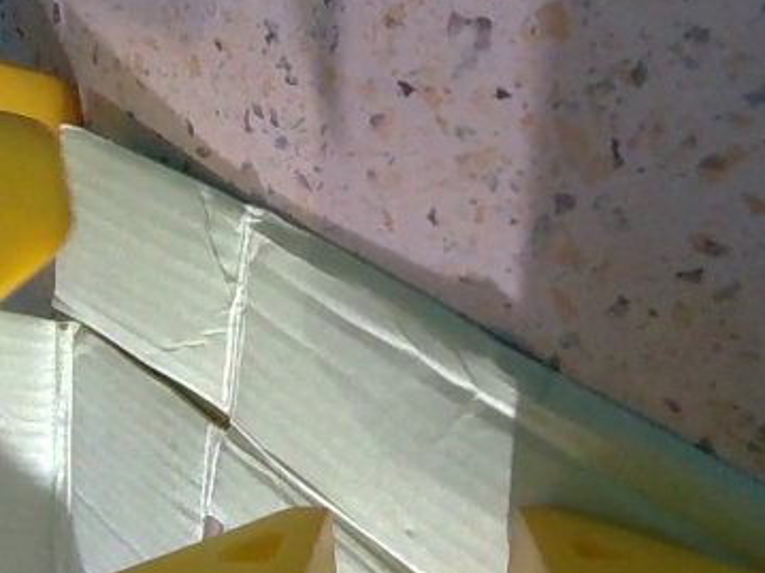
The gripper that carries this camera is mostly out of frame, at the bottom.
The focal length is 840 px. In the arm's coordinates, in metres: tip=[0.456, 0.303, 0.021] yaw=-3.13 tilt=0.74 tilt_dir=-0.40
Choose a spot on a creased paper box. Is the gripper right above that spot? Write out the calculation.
Creased paper box: pixel (348, 361)
Where the gripper would land: (472, 516)
Offset right in the image ≈ -0.020 m
Offset up in the image ≈ 0.015 m
Image right, in the arm's axes = (cos(yaw), sin(yaw)) = (cos(-3.13), sin(-3.13)) = (-1.000, -0.012)
Image up, in the arm's axes = (-sin(yaw), cos(yaw)) = (0.012, -1.000)
Move = offset right × image right + offset up × image up = -0.020 × (-1.000, -0.012) + 0.015 × (0.012, -1.000) = (0.020, -0.015) m
Target = tip + move = (0.456, 0.303) + (0.020, -0.015) = (0.476, 0.288) m
Distance to move = √(0.020² + (-0.015)²) = 0.025 m
Lined up (within 0.02 m)? 0.025 ≥ 0.02, so no
